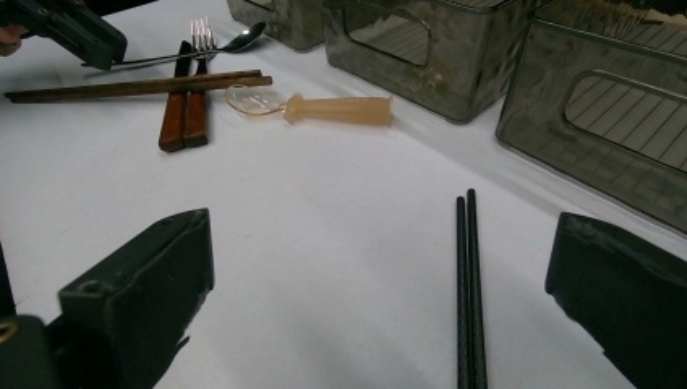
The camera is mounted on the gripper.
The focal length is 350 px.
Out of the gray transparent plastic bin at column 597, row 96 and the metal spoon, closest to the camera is the gray transparent plastic bin.
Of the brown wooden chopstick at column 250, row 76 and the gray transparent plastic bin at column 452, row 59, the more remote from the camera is the brown wooden chopstick.
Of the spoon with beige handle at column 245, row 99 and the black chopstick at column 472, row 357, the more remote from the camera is the spoon with beige handle.
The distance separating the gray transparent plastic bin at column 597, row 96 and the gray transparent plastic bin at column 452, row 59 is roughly 11.7 cm.
